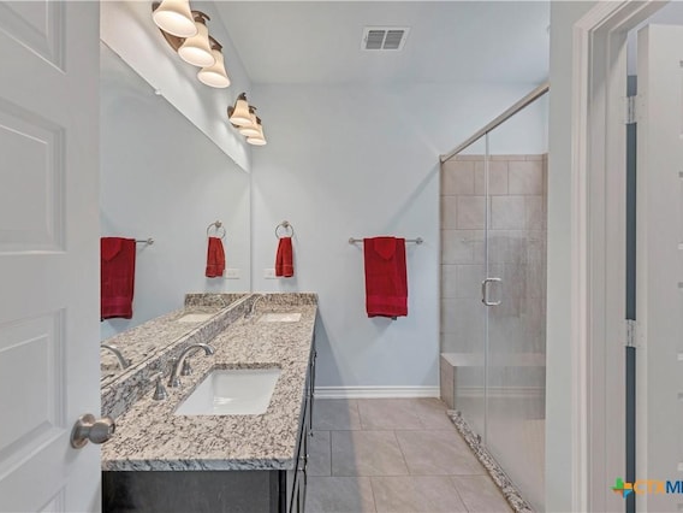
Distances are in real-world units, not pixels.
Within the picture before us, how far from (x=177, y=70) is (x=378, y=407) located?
263 centimetres

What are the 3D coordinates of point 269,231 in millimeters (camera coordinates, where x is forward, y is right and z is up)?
(3227, -598, 205)

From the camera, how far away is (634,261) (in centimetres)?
132

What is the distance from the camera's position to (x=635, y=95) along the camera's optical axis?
1.31 metres

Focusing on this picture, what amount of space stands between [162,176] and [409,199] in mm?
2142

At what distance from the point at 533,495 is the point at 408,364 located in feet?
4.74

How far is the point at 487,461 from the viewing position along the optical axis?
7.57 feet

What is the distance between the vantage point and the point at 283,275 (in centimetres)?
313

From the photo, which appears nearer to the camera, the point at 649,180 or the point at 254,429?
the point at 254,429

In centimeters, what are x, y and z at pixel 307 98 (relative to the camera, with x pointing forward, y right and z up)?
(322, -29, 130)

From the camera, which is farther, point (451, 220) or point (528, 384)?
point (451, 220)

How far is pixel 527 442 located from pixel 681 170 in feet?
4.54

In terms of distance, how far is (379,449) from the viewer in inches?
95.8

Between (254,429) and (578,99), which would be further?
(578,99)

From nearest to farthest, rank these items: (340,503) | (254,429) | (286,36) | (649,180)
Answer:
(254,429), (649,180), (340,503), (286,36)

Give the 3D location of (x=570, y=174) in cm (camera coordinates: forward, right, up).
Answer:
(136, 78, 28)

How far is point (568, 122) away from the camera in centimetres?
140

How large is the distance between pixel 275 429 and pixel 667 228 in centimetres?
135

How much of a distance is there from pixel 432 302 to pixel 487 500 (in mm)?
1540

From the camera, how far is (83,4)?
0.72 metres

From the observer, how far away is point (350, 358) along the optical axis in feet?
10.7

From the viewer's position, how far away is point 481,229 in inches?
103

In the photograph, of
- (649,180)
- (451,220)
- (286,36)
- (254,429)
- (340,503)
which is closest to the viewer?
(254,429)
